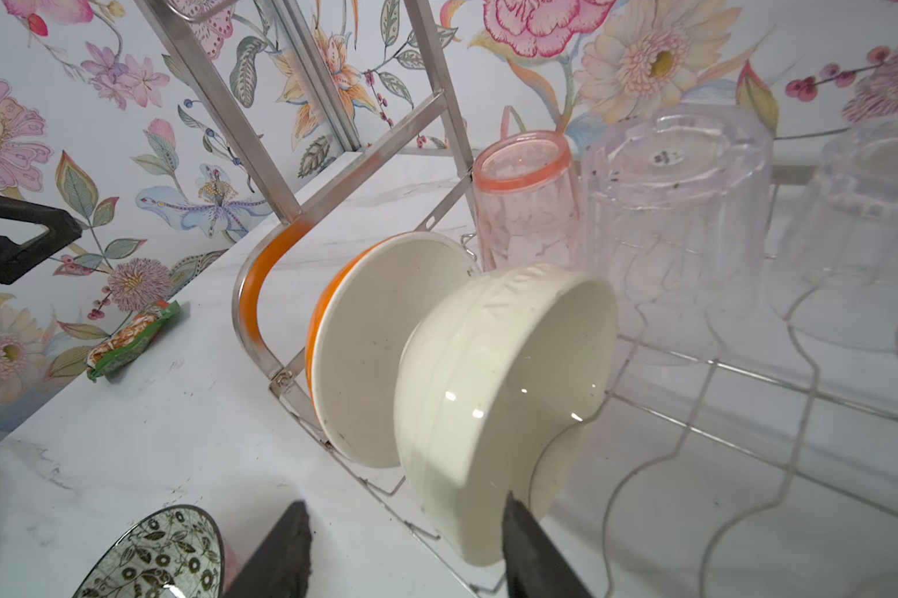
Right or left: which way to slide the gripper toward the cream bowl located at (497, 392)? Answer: Right
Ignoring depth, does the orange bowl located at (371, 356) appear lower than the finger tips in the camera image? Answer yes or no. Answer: No
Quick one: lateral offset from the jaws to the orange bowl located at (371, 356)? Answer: 12 millimetres to the left
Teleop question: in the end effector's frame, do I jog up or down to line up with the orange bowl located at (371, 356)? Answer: Down
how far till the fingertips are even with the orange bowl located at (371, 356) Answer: Approx. 95 millimetres
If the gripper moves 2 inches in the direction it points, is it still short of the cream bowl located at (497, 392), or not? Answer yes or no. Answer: No
